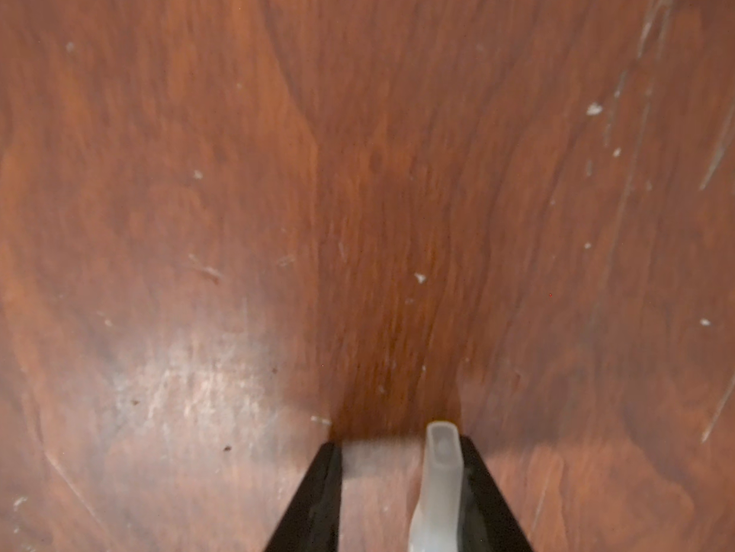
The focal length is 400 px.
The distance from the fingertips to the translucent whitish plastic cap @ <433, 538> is 19 millimetres.
